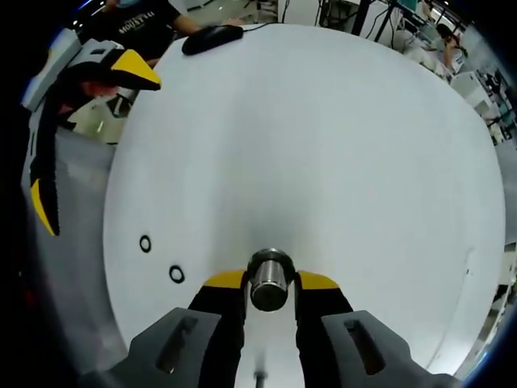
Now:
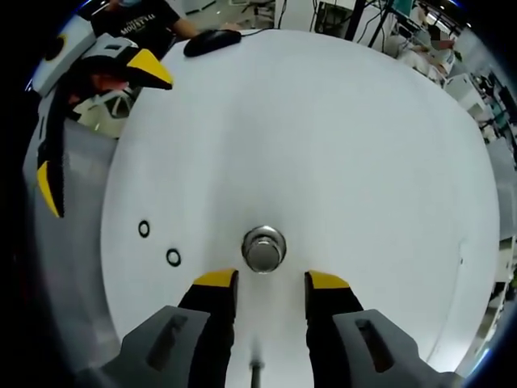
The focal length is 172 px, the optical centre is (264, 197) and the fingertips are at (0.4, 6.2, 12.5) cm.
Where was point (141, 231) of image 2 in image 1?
[142, 246]
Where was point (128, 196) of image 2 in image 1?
[128, 208]
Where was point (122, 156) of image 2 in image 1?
[121, 163]
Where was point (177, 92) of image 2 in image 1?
[173, 93]
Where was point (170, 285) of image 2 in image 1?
[174, 301]
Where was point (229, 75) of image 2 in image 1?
[230, 73]
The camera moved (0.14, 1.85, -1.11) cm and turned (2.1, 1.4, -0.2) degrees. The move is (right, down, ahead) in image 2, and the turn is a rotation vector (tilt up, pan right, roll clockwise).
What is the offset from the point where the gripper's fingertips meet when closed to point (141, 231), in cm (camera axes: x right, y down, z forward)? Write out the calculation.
Same point in image 1: (142, 246)
Lens distortion: too large to triangulate
Depth ≈ 15.4 cm
Right of the camera ≈ -13.8 cm
Down from the camera ≈ 3.8 cm
Offset = (right, down, depth) - fingertips = (-13.8, 3.8, 15.4) - (0.4, 6.2, 12.5) = (-14.2, -2.4, 2.9) cm
Would the fingertips close on that exact spot? no
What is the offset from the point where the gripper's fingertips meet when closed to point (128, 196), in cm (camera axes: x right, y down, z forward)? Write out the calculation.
Same point in image 1: (128, 208)
Lens distortion: too large to triangulate
Depth ≈ 16.2 cm
Right of the camera ≈ -16.6 cm
Down from the camera ≈ -0.1 cm
Offset = (right, down, depth) - fingertips = (-16.6, -0.1, 16.2) - (0.4, 6.2, 12.5) = (-17.0, -6.3, 3.7) cm
Would the fingertips close on that exact spot? no
